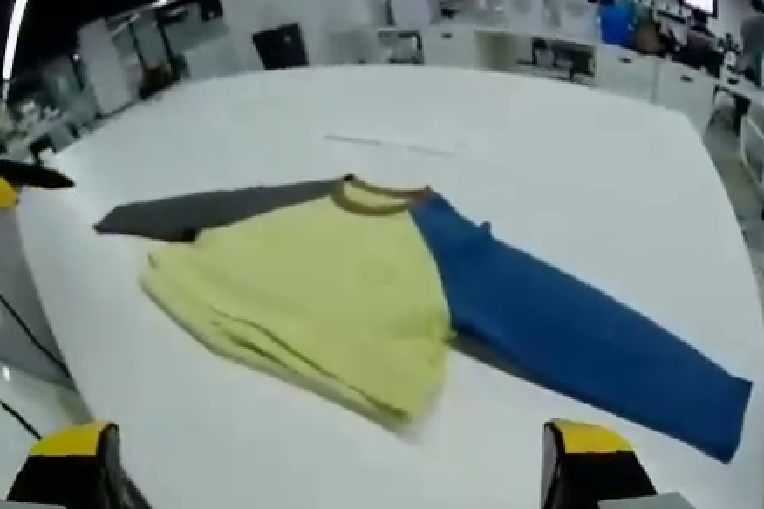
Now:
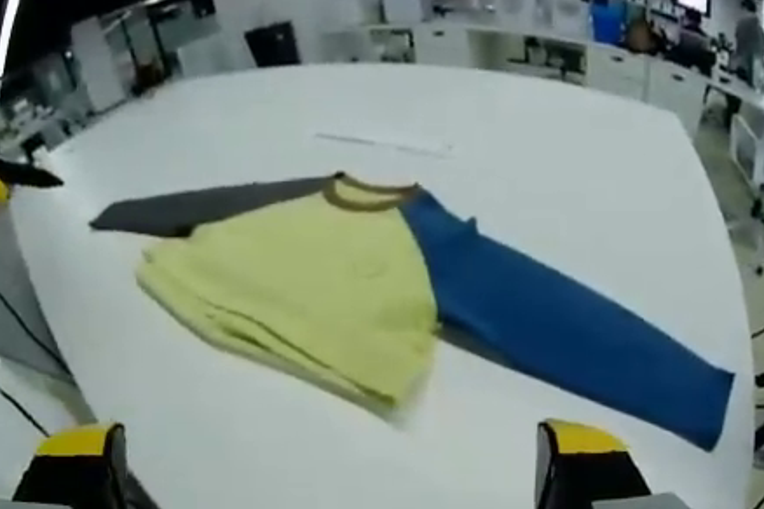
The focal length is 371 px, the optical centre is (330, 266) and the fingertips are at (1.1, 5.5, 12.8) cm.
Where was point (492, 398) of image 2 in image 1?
[507, 410]
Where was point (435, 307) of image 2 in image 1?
[448, 315]
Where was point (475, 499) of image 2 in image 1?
out of view
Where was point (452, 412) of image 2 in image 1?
[466, 425]
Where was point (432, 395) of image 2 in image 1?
[446, 407]
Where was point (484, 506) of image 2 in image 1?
out of view
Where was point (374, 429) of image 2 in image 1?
[383, 442]
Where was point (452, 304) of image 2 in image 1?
[466, 312]
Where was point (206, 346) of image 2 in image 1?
[212, 354]
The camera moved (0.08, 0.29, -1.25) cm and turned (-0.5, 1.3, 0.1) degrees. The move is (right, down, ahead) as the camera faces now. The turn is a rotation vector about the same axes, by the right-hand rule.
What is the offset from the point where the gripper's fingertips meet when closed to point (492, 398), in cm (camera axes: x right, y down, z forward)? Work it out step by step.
Match in image 1: (507, 410)
Lens distortion: too large to triangulate
Depth by eye ≈ 24.6 cm
Right of the camera ≈ 12.1 cm
Down from the camera ≈ 9.9 cm
Offset = (right, down, depth) - fingertips = (12.1, 9.9, 24.6) - (1.1, 5.5, 12.8) = (11.0, 4.4, 11.8) cm
Between the fingers? no
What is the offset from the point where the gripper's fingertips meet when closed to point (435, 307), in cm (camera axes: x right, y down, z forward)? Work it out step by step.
Match in image 1: (448, 315)
Lens distortion: small
Without the rotation = (448, 315) rotated by (0.5, -1.3, -0.1) degrees = (439, 311)
Parallax in x = 439 - 435 = 4 px, too small to triangulate
Depth by eye ≈ 31.4 cm
Right of the camera ≈ 9.1 cm
Down from the camera ≈ 3.6 cm
Offset = (right, down, depth) - fingertips = (9.1, 3.6, 31.4) - (1.1, 5.5, 12.8) = (8.0, -1.9, 18.6) cm
Between the fingers? no
